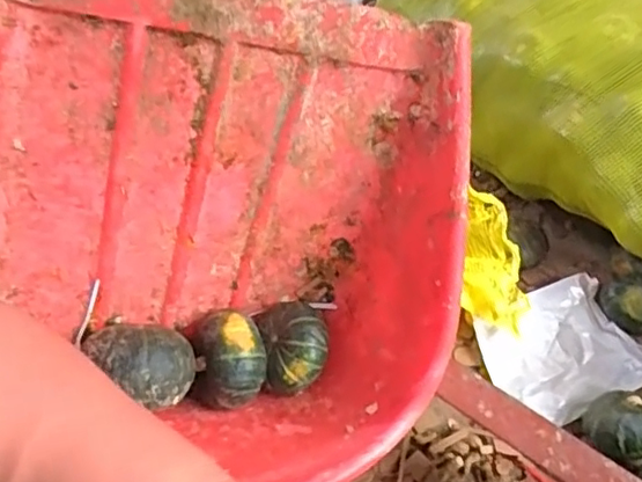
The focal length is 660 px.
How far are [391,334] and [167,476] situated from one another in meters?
0.452

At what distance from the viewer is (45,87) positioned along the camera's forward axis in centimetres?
53.9

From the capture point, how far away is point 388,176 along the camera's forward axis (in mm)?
676

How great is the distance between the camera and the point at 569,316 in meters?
0.959

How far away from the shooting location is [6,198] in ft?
1.922

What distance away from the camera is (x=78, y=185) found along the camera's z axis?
23.88 inches

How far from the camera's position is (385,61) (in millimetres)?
598

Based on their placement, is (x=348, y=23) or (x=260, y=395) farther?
(x=260, y=395)

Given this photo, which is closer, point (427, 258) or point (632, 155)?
point (427, 258)

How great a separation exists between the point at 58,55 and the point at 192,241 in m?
0.234

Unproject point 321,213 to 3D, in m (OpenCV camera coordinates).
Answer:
(0.000, -0.029, 0.712)

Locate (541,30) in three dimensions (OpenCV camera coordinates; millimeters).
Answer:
(328, -312, 987)

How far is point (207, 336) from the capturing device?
706 mm

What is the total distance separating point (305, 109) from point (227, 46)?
0.320 ft

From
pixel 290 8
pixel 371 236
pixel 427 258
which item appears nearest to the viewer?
pixel 290 8

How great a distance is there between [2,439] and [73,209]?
0.387 metres

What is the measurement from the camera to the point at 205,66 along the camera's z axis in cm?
56.5

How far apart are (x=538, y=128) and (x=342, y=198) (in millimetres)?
400

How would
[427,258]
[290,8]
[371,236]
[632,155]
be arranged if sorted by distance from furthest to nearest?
[632,155], [371,236], [427,258], [290,8]

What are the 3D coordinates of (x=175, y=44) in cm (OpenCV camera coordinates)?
(-12.1, -16.2, 54.4)

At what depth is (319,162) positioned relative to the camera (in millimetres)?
663

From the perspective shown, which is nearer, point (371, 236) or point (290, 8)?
point (290, 8)

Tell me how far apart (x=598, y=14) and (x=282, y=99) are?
2.031 ft
